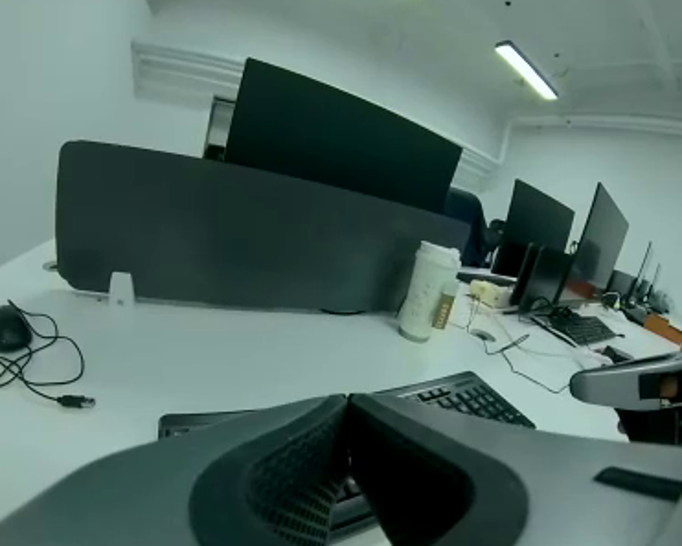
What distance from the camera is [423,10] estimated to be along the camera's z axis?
2405 millimetres

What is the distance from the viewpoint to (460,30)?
256.7 cm

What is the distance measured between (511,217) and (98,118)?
286.0 cm

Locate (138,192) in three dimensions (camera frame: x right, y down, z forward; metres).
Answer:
(-0.307, -0.120, 0.357)

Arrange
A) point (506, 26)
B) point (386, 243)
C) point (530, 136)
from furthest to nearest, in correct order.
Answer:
point (530, 136) > point (506, 26) > point (386, 243)

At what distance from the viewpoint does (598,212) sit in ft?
1.985

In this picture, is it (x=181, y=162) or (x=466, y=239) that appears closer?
(x=181, y=162)

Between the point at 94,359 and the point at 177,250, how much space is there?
0.206 metres

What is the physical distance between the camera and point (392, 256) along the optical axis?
22.88 inches

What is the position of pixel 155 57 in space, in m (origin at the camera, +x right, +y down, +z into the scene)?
(-1.894, -2.166, 2.049)

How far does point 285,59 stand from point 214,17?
0.933 meters

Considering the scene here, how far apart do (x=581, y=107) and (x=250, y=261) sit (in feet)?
16.487

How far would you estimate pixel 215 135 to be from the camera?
3.048 m

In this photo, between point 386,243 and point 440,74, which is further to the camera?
point 440,74

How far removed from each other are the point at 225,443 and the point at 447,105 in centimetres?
454.3

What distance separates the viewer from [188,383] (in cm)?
29.8

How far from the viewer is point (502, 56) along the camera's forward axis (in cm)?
232.3

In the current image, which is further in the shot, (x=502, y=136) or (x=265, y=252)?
(x=502, y=136)

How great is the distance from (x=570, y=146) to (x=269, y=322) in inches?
186.71

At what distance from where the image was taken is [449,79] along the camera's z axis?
3372mm

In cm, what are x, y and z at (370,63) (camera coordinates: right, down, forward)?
(36.9, -261.4, 293.7)

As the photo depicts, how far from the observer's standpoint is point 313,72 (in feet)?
9.006

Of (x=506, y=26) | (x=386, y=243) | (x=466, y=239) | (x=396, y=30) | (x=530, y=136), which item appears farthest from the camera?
(x=530, y=136)
